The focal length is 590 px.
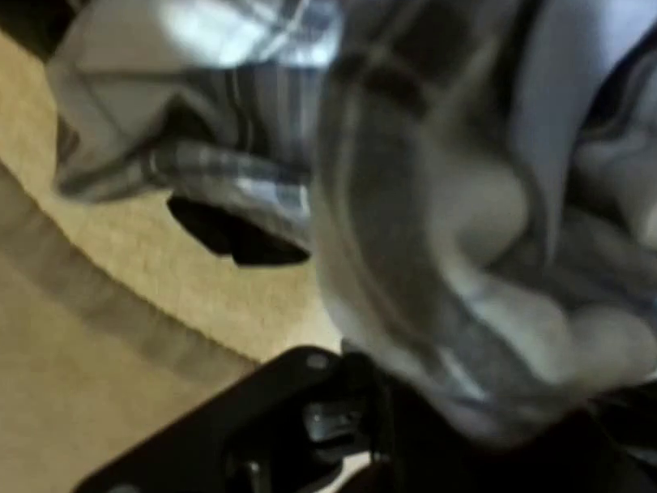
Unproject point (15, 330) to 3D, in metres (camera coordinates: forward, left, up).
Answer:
(0.193, 0.104, -0.028)

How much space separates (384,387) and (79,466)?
147 mm

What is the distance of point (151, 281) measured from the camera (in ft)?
0.881

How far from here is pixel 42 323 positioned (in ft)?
0.673

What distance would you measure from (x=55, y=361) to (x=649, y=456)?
0.184 metres

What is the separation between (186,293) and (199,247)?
3.4 cm

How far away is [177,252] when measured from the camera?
29.6 centimetres

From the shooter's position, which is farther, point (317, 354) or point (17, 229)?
point (17, 229)

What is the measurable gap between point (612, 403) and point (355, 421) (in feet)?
0.161

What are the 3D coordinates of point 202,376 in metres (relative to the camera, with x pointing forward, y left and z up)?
(0.263, 0.057, -0.058)

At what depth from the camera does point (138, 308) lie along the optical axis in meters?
0.250

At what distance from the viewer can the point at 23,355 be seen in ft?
0.640

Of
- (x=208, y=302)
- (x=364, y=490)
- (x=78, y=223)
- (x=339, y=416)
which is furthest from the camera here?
(x=208, y=302)

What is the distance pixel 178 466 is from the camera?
0.089 m

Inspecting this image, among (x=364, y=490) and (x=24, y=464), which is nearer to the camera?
(x=364, y=490)

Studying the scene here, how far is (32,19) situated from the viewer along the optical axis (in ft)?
0.651

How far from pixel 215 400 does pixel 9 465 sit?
11.1 cm

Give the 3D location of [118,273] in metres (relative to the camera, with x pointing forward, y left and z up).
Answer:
(0.250, 0.089, -0.012)

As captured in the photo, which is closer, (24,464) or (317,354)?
(317,354)

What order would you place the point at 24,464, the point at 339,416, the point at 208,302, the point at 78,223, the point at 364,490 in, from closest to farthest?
the point at 364,490 → the point at 339,416 → the point at 24,464 → the point at 78,223 → the point at 208,302

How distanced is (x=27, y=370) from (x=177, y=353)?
7.2cm

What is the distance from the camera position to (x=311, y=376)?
11.5cm

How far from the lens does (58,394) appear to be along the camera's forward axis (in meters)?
0.205
